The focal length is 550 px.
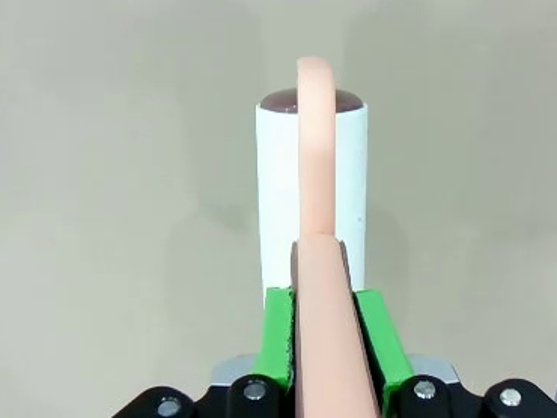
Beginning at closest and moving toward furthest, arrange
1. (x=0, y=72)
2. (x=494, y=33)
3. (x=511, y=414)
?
(x=511, y=414), (x=494, y=33), (x=0, y=72)

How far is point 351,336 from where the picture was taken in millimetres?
121

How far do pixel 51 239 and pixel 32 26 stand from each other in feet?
0.485

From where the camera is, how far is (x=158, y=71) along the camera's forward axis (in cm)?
33.1

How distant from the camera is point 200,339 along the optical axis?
0.362 m

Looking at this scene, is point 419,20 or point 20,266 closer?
point 419,20

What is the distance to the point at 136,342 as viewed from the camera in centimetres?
36.9

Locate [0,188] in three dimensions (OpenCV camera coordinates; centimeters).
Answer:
(-20.2, -1.2, 36.1)

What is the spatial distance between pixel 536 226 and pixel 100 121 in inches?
11.43

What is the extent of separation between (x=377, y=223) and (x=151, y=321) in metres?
0.167

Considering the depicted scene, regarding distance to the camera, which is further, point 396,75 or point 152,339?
point 152,339

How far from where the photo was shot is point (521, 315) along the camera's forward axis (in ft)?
1.086

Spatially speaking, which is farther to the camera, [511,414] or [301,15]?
[301,15]

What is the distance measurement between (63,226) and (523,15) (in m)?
0.332

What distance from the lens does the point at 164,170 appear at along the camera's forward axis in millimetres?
343

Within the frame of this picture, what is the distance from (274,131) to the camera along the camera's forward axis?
0.594 feet

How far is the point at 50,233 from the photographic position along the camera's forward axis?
1.186 feet

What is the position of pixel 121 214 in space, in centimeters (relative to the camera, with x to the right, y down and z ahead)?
(-10.5, 0.4, 35.2)

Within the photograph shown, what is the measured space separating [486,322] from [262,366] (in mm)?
266

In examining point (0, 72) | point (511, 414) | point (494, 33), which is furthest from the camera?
point (0, 72)

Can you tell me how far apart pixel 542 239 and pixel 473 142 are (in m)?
0.080

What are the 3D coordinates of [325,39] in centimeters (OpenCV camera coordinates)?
(2.7, -10.1, 31.5)

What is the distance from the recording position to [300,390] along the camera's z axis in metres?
0.110
